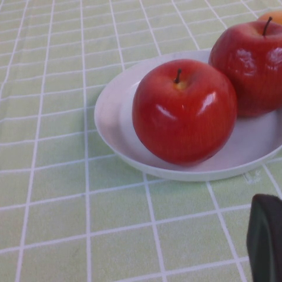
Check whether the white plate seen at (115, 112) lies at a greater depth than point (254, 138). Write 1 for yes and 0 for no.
1

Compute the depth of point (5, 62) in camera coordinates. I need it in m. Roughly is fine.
approximately 0.48 meters

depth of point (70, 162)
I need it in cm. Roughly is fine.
approximately 32 centimeters

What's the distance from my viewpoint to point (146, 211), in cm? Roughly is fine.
approximately 27 centimeters

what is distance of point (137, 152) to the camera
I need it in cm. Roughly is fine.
approximately 31 centimeters

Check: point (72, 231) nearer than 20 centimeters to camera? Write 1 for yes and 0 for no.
0

